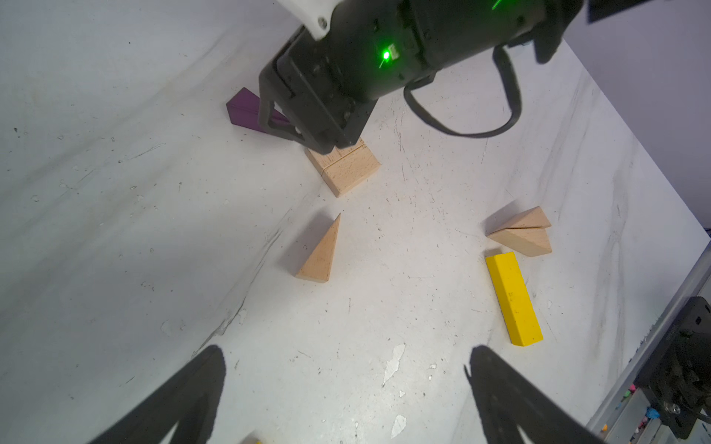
**Which way is the rectangular block at pixel [509, 285] from the gripper, left or right?**
right

**Suppose you drive the end effector forward by 6 centimeters. Would you still come up short of the rectangular block at pixel [509, 285]? (Y/N)**
Y

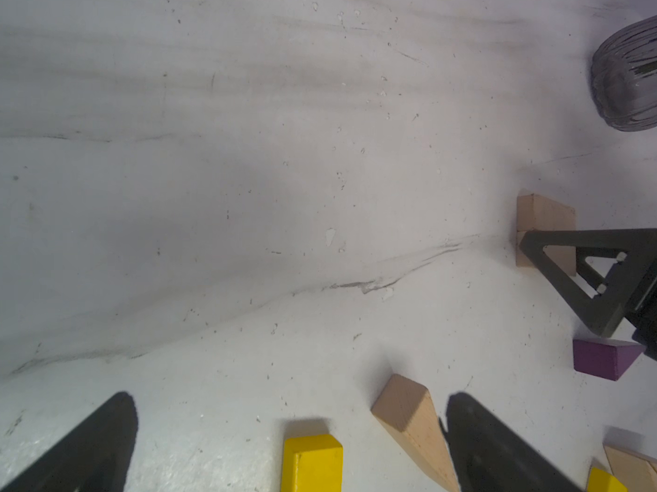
**Suppose you drive the end effector forward by 2 centimeters. Would you still come up short of the rectangular block at pixel [313, 455]? (Y/N)**
Y

